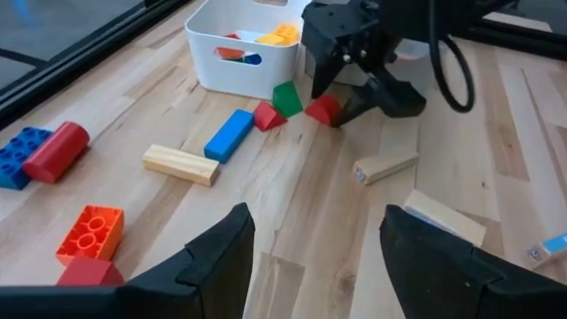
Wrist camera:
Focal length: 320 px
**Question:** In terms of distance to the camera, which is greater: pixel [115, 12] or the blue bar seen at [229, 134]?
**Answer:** Pixel [115, 12].

